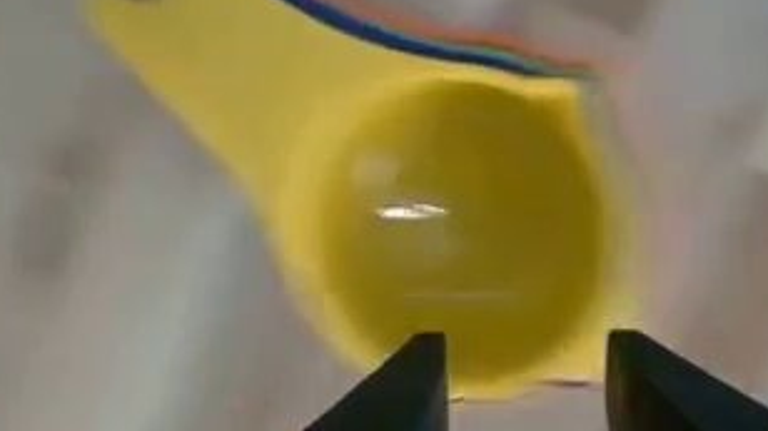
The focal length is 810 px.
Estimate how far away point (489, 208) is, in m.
0.204
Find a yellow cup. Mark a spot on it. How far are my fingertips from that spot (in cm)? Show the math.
Where the fingertips would meet: pixel (537, 364), depth ≈ 10.9 cm
Yellow cup: pixel (402, 140), depth ≈ 19.0 cm
Ahead = object depth - fingertip depth = 19.0 - 10.9 = 8.1 cm
Right of the fingertips ≈ -2.4 cm
Down from the fingertips ≈ -3.9 cm
Distance = sqrt(ahead^2 + right^2 + down^2) = sqrt(8.1^2 + (-2.4)^2 + (-3.9)^2) = 9.3 cm
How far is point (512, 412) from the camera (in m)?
0.246
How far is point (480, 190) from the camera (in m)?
0.203
